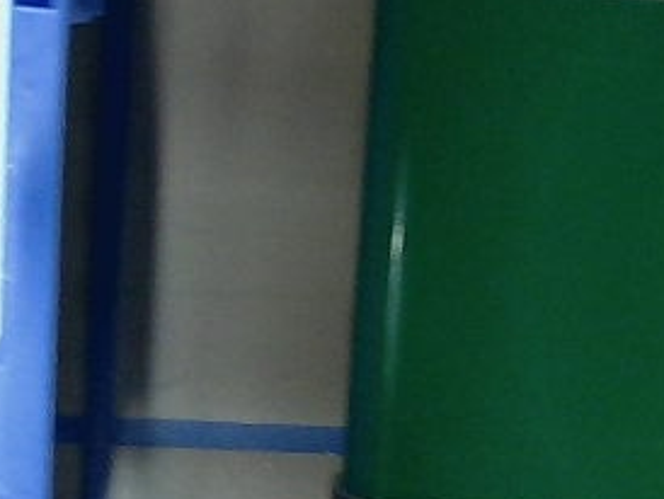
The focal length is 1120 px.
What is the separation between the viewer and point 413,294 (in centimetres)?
32.0

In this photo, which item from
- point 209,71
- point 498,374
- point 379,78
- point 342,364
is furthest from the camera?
point 342,364

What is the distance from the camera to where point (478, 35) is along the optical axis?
0.306m

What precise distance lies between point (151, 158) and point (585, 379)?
0.151 m

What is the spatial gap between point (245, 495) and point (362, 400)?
90 mm

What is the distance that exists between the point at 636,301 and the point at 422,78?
0.295 ft

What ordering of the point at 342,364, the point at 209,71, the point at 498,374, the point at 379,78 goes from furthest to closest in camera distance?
the point at 342,364 → the point at 209,71 → the point at 498,374 → the point at 379,78

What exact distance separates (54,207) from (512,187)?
14.0cm

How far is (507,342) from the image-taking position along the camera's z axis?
32.7 centimetres

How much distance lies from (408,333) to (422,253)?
0.023m

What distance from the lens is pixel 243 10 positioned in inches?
14.19

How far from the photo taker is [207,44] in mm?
361

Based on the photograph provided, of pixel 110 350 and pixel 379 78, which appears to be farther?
pixel 110 350

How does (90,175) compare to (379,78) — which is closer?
(379,78)

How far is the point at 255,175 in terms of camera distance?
37.2 cm

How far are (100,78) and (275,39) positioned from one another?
58 mm

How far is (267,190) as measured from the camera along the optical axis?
374mm

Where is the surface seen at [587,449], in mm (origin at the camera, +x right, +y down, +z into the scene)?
(73, 57, 338)

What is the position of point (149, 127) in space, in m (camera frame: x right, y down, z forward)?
(-0.060, -0.040, 0.363)

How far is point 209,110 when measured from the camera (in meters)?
0.365

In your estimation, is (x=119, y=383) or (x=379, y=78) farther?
(x=119, y=383)

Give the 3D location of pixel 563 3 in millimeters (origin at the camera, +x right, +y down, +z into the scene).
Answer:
(63, -67, 308)

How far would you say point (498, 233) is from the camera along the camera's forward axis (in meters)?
0.320
